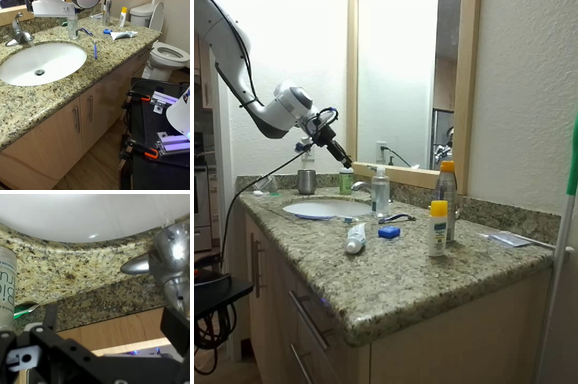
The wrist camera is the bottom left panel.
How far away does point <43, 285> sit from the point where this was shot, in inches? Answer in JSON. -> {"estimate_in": 16.2}
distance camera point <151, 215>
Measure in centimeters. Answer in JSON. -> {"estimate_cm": 31.6}
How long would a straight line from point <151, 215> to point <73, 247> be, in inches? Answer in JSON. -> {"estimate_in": 5.3}
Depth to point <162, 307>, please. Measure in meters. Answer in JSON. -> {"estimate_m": 0.385}
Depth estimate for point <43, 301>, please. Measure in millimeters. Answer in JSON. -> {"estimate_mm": 474}
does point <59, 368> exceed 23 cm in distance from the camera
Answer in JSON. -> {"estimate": false}
